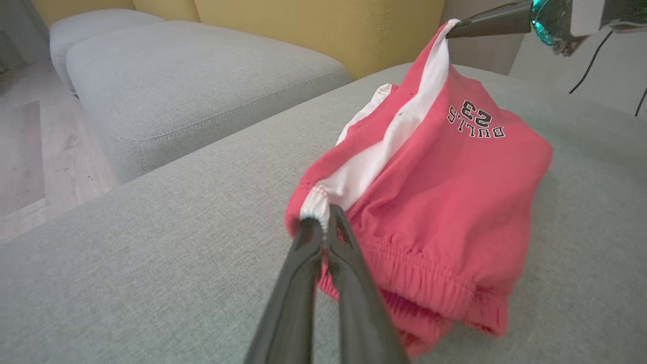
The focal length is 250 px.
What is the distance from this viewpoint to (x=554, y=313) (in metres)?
0.149

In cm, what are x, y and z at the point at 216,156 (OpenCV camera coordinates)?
(-12.5, -4.2, 28.7)

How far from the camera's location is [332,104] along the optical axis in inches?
14.46

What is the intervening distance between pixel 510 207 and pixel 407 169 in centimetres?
6.8

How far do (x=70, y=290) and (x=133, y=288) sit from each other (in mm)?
50

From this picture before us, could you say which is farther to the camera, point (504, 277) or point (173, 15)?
point (173, 15)

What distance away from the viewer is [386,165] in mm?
146

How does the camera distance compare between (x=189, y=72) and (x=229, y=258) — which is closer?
(x=229, y=258)

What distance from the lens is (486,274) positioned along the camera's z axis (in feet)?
0.370

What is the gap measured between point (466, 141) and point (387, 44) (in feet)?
1.781

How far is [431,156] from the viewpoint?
0.174m

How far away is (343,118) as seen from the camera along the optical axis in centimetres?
32.4

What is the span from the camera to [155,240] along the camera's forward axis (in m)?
0.192

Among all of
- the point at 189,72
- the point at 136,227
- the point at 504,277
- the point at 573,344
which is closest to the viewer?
the point at 504,277

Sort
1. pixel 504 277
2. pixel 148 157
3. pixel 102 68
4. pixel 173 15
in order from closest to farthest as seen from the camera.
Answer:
pixel 504 277
pixel 148 157
pixel 102 68
pixel 173 15

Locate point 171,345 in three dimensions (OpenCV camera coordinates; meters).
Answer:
(-0.087, 0.087, 0.137)

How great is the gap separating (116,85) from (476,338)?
29.67 inches

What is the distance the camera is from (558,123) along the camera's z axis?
0.316 metres

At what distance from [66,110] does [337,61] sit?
1594 millimetres

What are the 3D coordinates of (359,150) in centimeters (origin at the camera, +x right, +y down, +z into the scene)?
(2.1, -2.5, 14.5)

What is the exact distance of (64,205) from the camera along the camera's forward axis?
789mm

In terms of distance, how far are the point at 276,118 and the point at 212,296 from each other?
26.5cm
